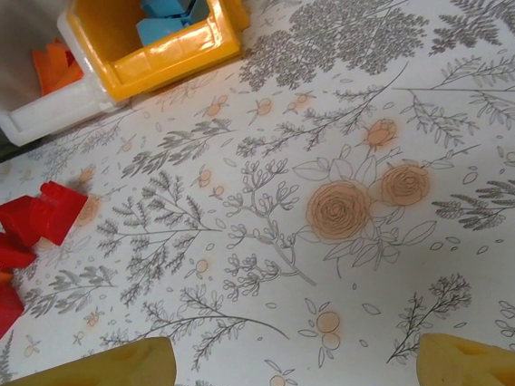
Should a hand pushing the red lego seen at <56, 208> toward the gripper rest on its left side, camera's view?
Yes
Which way, left or right, should you tell someone standing in front of the camera and facing it to turn so the orange-yellow bin seen at <131, 70> is straight ahead?
Right
